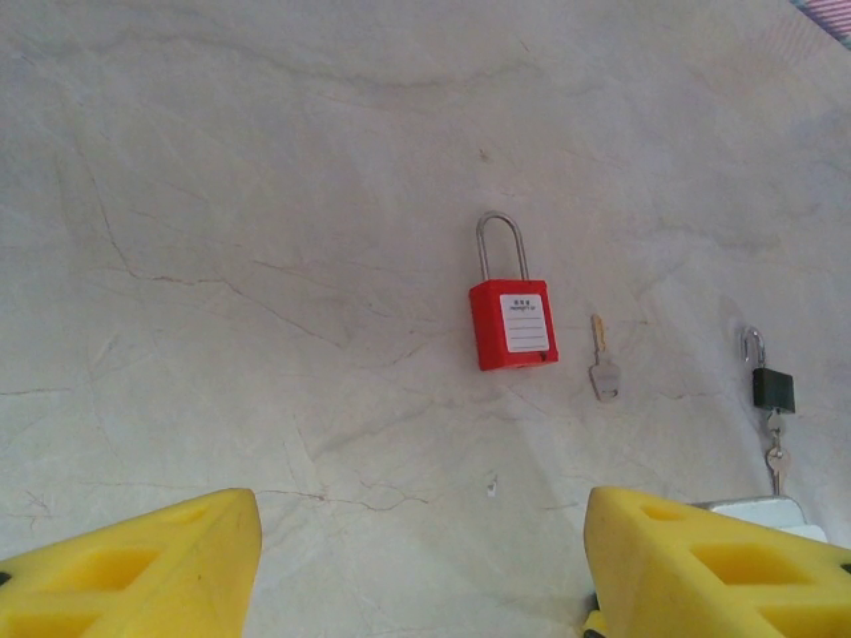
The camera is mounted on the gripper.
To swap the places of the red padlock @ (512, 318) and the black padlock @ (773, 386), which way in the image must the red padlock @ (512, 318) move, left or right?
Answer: right
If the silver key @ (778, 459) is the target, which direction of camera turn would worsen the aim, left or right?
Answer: left
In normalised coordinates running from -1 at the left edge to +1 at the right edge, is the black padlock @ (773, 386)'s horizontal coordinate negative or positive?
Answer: positive
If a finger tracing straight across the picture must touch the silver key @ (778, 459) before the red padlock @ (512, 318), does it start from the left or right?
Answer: right
